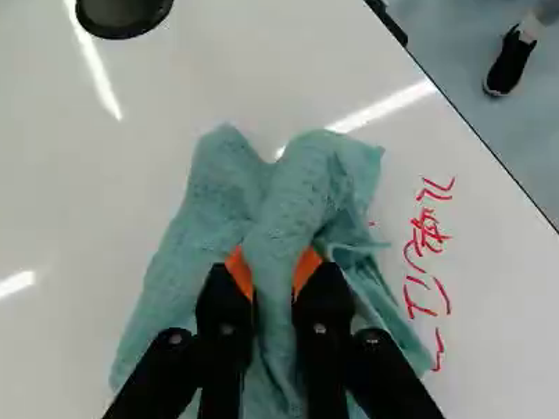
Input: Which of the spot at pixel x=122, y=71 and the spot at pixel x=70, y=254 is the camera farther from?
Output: The spot at pixel x=122, y=71.
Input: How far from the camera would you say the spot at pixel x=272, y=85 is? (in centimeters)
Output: 26.6 centimetres.
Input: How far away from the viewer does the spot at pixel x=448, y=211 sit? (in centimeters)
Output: 23.7 centimetres.
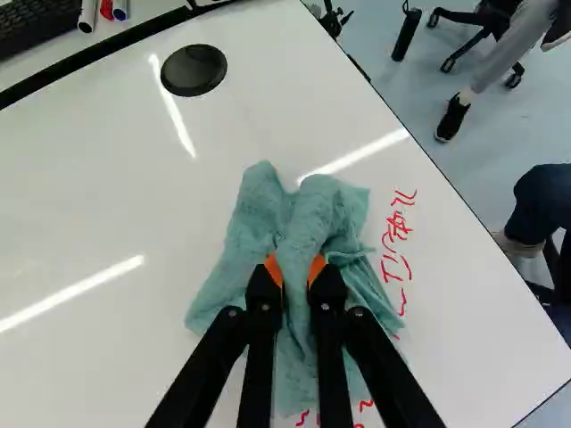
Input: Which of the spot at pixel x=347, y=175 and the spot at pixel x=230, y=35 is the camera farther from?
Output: The spot at pixel x=230, y=35.
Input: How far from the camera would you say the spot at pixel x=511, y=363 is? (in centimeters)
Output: 18.7 centimetres.
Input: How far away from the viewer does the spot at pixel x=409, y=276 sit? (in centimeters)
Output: 21.0 centimetres.
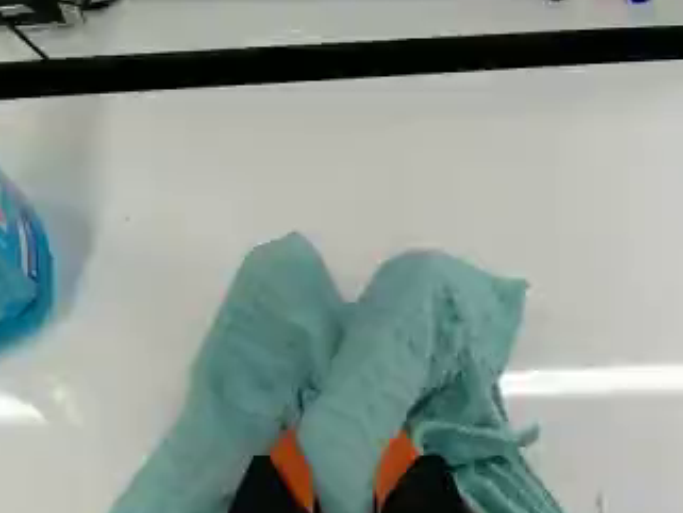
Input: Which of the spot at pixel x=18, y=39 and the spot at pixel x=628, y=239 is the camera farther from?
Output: The spot at pixel x=18, y=39.
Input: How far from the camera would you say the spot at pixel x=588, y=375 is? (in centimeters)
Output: 22.1 centimetres.
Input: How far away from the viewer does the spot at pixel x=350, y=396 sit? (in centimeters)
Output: 14.5 centimetres.
